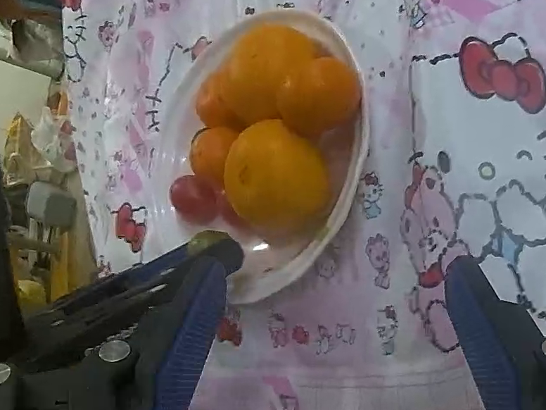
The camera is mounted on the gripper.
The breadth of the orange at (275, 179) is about 2.4 in.
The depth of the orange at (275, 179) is 8.6 in.
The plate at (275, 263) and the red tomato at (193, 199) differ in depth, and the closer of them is the plate.
